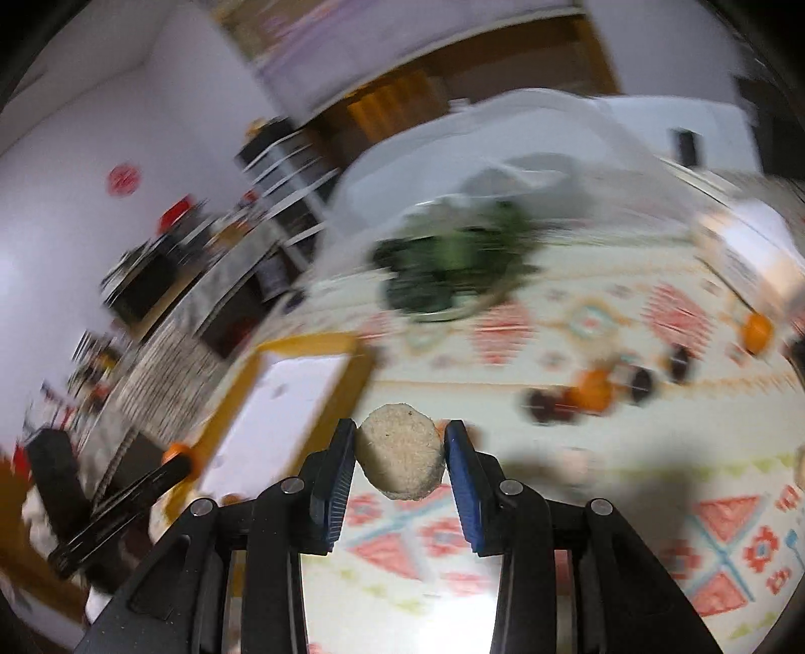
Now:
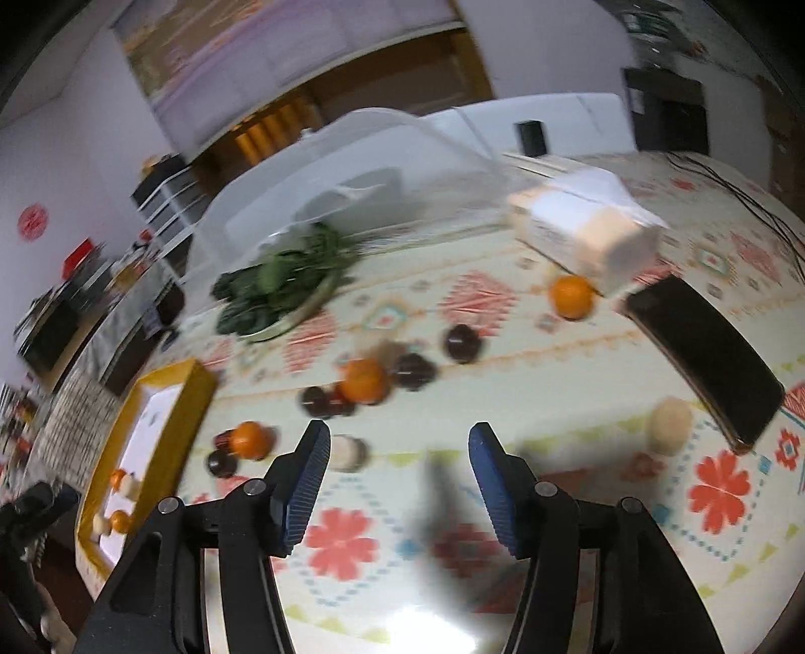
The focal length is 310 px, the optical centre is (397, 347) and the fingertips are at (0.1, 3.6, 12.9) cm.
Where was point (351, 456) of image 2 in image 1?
[583, 470]
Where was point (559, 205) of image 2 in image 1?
[747, 239]
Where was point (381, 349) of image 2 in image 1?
[610, 359]
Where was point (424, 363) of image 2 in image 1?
[648, 379]
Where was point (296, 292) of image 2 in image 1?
[489, 274]
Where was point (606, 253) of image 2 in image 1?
[785, 300]
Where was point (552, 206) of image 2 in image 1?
[741, 238]
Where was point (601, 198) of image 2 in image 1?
[777, 241]
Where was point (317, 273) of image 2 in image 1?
[507, 257]
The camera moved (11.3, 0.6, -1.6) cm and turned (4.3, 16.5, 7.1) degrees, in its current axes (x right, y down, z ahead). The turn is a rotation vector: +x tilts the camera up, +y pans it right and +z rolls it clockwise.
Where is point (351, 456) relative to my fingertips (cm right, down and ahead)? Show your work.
In image 1: (583, 470)
Lens distortion: too large to triangulate
Estimated depth ~ 19.9 cm
Right of the camera ~ -3.1 cm
Down from the camera ~ 7.4 cm
Offset = (right, down, depth) - fingertips = (-3.1, 7.4, 19.9) - (0.1, 3.6, 12.9) = (-3.2, 3.8, 7.0) cm
If I closed now, would that point be between the fingertips? no
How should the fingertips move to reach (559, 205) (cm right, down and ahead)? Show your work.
In image 1: (747, 239)
Lens distortion: too large to triangulate
Estimated depth ~ 23.2 cm
Right of the camera ~ 14.7 cm
Down from the camera ~ -13.0 cm
Offset = (right, down, depth) - fingertips = (14.7, -13.0, 23.2) - (0.1, 3.6, 12.9) = (14.6, -16.6, 10.3) cm
If I closed now, would that point be between the fingertips? no
